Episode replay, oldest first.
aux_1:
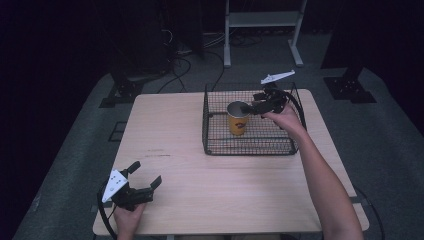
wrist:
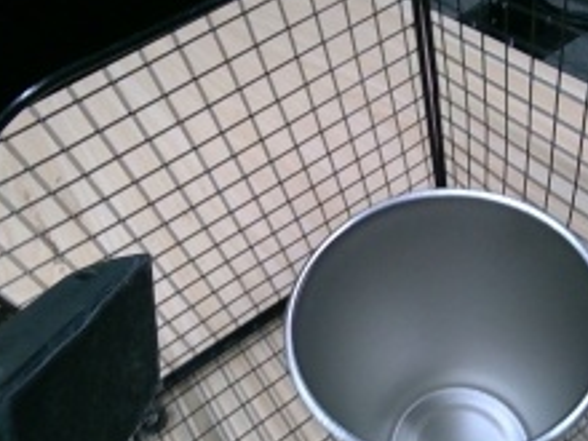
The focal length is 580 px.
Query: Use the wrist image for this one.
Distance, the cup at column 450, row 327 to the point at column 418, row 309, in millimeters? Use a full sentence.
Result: In the real scene, the cup at column 450, row 327 and the point at column 418, row 309 are separated by 19 mm, point to point.
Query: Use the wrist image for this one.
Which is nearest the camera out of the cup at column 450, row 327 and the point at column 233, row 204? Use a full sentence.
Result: Of the cup at column 450, row 327 and the point at column 233, row 204, the lower depth value goes to the cup at column 450, row 327.
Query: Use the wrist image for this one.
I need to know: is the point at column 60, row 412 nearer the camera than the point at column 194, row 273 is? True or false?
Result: True.
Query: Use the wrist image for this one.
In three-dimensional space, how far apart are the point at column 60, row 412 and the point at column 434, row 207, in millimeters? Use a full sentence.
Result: Measured in 3D, the distance from the point at column 60, row 412 to the point at column 434, row 207 is 132 mm.
